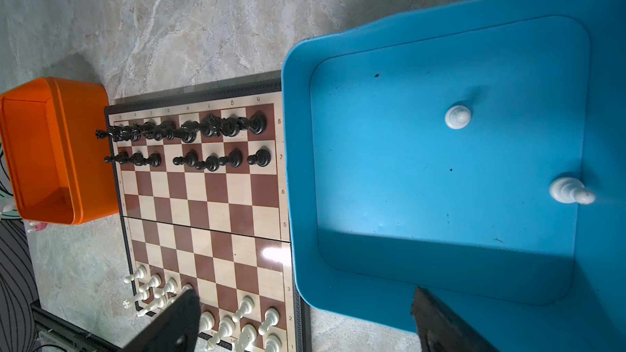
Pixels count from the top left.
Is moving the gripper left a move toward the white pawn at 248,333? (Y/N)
Y
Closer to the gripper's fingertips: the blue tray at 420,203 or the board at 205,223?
the blue tray
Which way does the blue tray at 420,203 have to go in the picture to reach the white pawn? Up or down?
down
